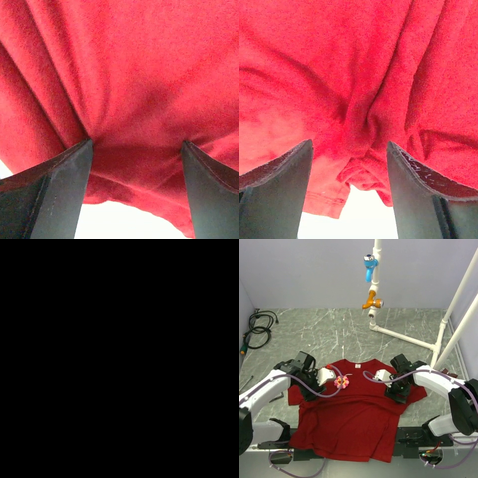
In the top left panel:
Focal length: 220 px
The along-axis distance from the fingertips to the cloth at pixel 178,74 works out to 0.6 centimetres.
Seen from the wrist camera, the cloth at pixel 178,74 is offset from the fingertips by 2.3 centimetres right.
